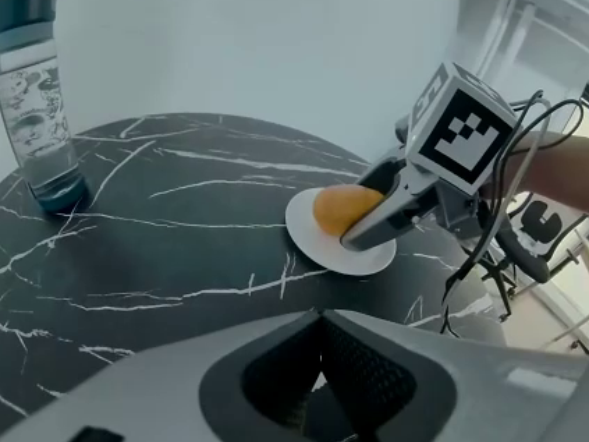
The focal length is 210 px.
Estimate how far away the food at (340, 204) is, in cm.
23.3
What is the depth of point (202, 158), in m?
0.320
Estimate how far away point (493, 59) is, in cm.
112.3
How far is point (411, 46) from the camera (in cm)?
105.9
